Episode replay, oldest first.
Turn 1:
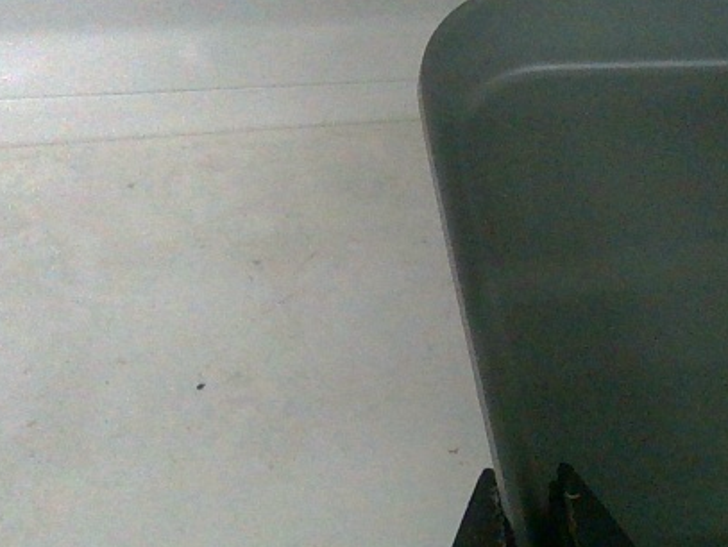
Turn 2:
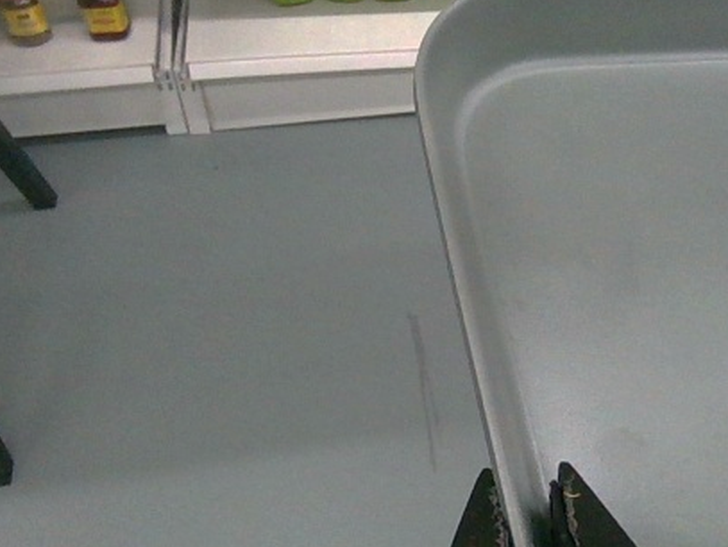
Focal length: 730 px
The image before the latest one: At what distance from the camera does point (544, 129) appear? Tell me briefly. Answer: The z-distance from the camera to point (544, 129) is 14.7cm.
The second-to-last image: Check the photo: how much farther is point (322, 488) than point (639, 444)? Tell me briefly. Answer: The depth gap between point (639, 444) and the farther point (322, 488) is 10.9cm.
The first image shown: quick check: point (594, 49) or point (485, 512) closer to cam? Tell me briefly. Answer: In the comparison between point (594, 49) and point (485, 512), the closer to the camera is point (485, 512).
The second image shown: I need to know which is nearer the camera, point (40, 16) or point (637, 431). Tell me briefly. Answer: Of point (40, 16) and point (637, 431), nearest the camera position is point (637, 431).
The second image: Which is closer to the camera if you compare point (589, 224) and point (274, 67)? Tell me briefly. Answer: Comparing point (589, 224) with point (274, 67), the nearer to the camera is point (589, 224).
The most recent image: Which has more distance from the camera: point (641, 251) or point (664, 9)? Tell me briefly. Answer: Ranking point (664, 9) and point (641, 251) by depth, the farther comes out as point (664, 9).
